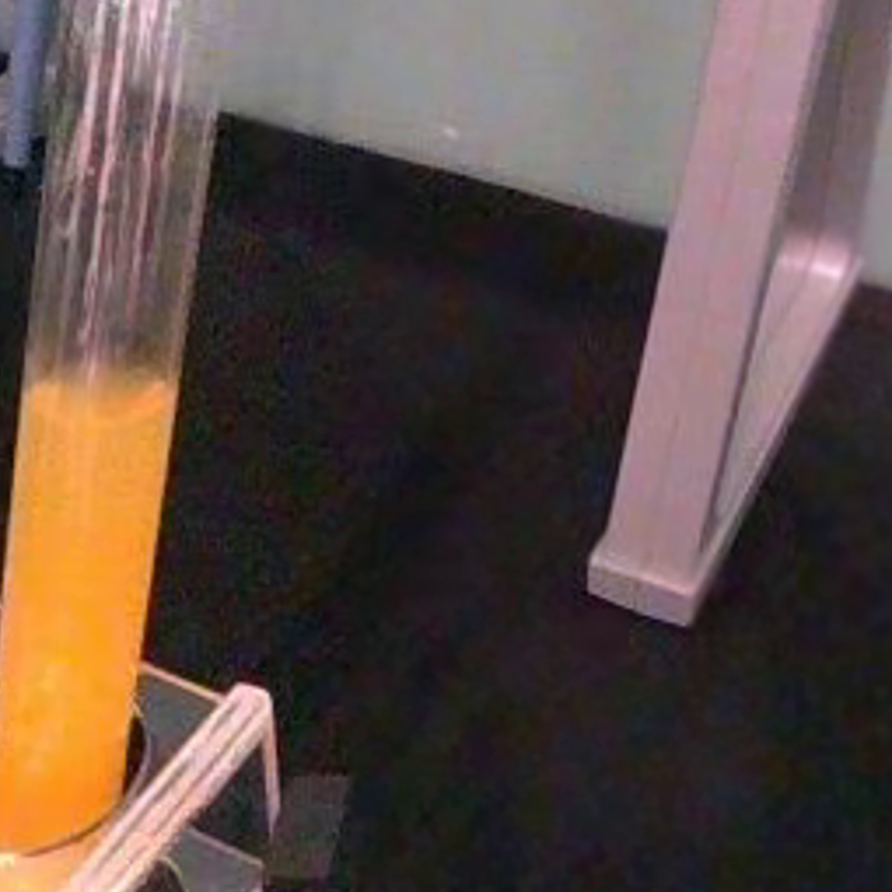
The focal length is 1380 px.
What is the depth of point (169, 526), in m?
0.325
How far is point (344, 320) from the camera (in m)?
0.403
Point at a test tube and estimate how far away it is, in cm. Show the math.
Location: (141, 8)
Edges: (25, 383), (175, 397)
Span in pixels = sqrt((175 - 25)^2 + (397 - 383)^2) = 151 px
Real span ≈ 1.6 cm
Depth = focal length * real span / span in pixels = 1380 * 1.6 / 151 = 14.6 cm
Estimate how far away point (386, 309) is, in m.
0.408
